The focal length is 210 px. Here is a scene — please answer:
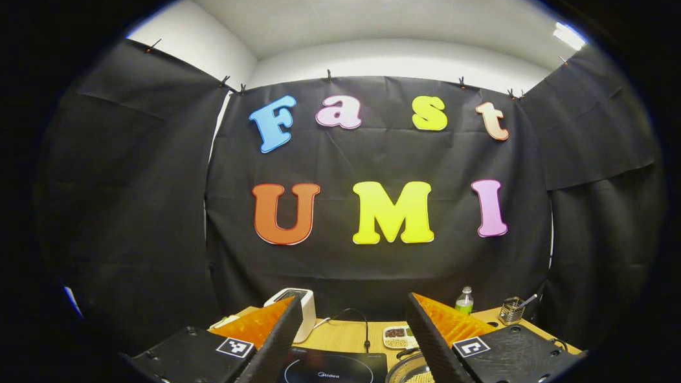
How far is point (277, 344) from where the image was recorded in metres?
0.075

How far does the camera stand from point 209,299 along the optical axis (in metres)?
0.716

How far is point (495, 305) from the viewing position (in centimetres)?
64.5

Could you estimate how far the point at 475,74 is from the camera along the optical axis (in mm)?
1034

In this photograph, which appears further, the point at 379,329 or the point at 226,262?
the point at 226,262

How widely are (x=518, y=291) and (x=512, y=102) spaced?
131.4 centimetres

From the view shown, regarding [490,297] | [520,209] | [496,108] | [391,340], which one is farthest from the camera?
[496,108]

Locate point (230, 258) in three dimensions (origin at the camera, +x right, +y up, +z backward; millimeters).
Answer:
(-524, -338, -822)

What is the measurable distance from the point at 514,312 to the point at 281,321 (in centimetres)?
79.3

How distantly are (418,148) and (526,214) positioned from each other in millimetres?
696

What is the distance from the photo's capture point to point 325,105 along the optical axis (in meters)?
0.991

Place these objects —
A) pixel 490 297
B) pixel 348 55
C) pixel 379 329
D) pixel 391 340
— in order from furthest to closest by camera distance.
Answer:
pixel 348 55 > pixel 490 297 > pixel 379 329 > pixel 391 340

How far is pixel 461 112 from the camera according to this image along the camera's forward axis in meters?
0.931

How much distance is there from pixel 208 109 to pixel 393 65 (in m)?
1.194

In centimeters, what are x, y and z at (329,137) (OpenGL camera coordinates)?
(-5.4, 29.1, -95.2)

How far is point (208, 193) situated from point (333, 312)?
0.866 m

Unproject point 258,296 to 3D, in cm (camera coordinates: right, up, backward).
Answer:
(-39.3, -53.5, -78.7)

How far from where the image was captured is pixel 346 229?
2.791 feet

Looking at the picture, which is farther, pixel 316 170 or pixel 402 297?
pixel 316 170

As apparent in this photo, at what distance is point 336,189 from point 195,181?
685mm

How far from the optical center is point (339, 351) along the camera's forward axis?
0.433m

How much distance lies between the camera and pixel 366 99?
1001 millimetres

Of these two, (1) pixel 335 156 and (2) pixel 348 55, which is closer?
(1) pixel 335 156
